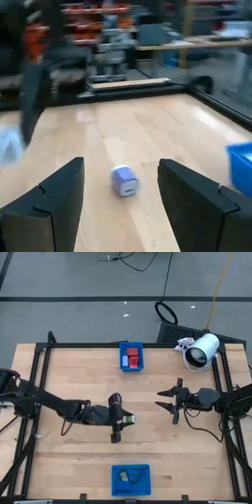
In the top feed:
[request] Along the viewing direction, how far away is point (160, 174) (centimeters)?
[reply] Close to 10.3 centimeters.
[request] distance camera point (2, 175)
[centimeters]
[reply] It's about 35.3 centimeters away.
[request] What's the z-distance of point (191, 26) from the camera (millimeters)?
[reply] Depth: 3103 millimeters.
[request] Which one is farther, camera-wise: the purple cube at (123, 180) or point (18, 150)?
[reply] The purple cube at (123, 180), it's more distant.
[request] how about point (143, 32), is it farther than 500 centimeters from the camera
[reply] No.
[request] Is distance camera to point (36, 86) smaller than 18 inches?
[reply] Yes.
